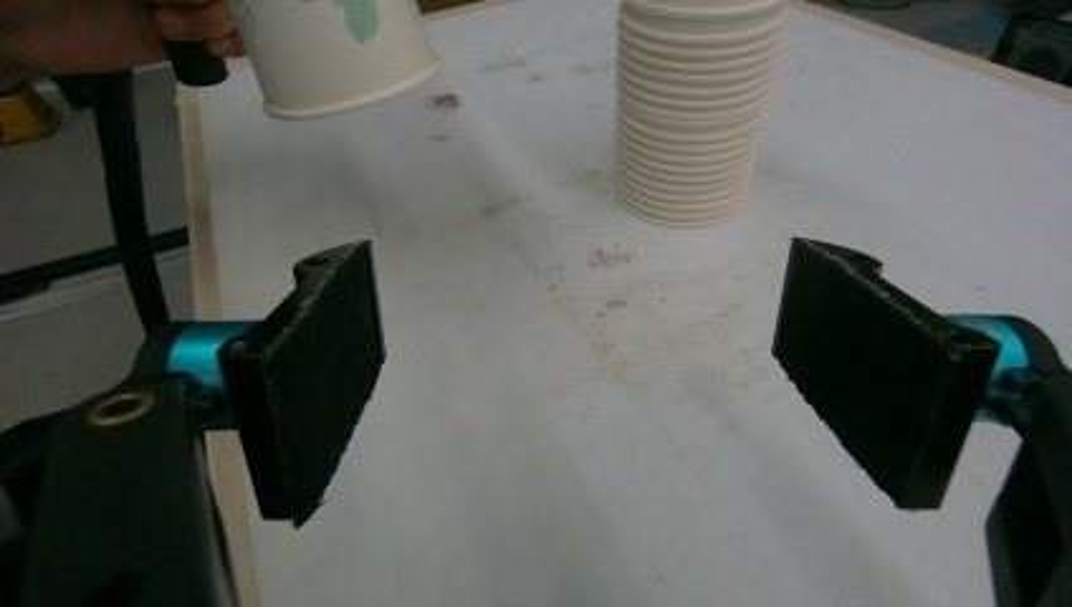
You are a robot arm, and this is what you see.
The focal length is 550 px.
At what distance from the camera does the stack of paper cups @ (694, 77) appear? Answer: Close to 9.1in.
